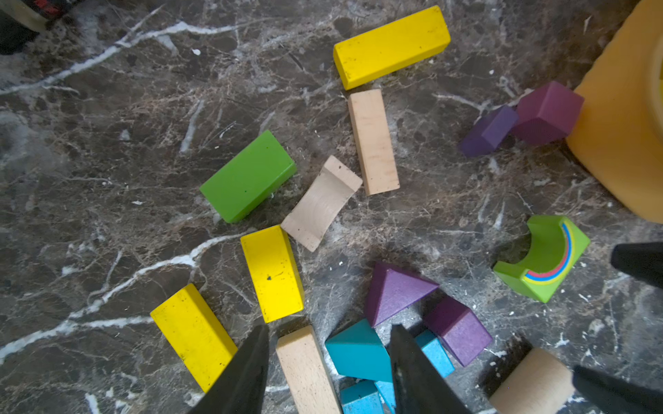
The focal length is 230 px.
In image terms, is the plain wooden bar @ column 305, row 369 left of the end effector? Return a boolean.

true

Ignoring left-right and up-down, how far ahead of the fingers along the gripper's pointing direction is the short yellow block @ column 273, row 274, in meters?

around 0.060 meters

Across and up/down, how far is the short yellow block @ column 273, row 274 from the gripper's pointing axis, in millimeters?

38 millimeters left, then 23 millimeters down

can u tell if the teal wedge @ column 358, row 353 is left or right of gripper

right

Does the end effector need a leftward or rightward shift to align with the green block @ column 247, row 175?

left

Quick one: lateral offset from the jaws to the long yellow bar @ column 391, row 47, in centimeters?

4.9 centimeters right

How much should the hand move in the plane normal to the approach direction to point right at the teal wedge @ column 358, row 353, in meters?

0.021 meters right, then 0.073 meters down

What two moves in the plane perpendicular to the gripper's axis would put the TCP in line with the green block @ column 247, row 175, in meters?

0.055 meters left, then 0.034 meters up

